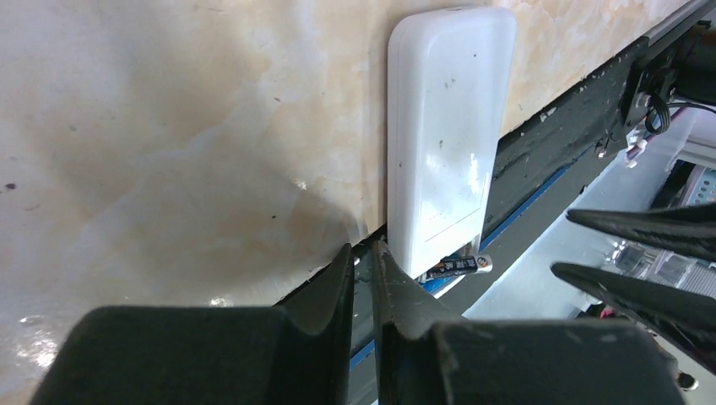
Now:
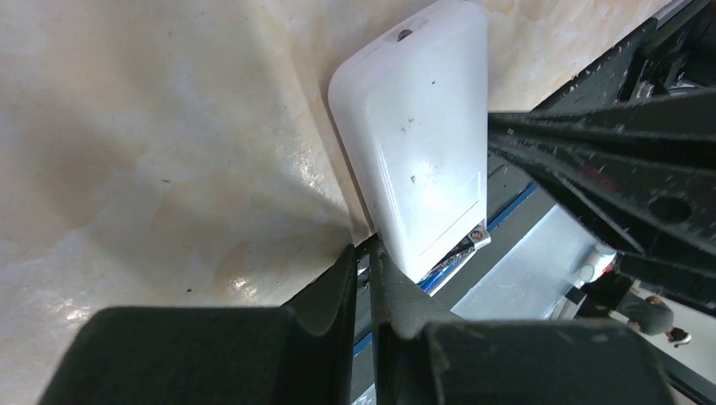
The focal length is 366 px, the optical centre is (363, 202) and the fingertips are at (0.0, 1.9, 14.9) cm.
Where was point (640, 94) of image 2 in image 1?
[638, 104]
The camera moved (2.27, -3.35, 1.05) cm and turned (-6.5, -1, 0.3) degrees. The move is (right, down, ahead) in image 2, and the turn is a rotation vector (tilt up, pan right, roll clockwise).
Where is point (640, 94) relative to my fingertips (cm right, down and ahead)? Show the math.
Match in image 1: (638, 104)
Lens distortion: small
Without the rotation = (638, 104) rotated by (6.5, 1, -0.3) degrees = (658, 55)
Shift in y = 55 − 94 = -39 px
Pixels from centre = 55 − 202 = -147 px
Depth = (focal length × move down − pixels from centre × move ahead) ÷ shift = (366 × (-3.35) − (-147) × 1.05) ÷ (-39) = (-1226.1 − (-154.35)) ÷ (-39) = -1071.75 ÷ (-39) = 27.5 cm
Right of the camera ≈ 21.0 cm
Down from the camera ≈ -8.2 cm
From the fingertips = (right, down, depth) − fingertips = (21.0, -8.2, 27.5) − (0.0, 1.9, 14.9) = (21.0, -10.1, 12.6) cm
If I closed now, would that point be between the fingertips? no
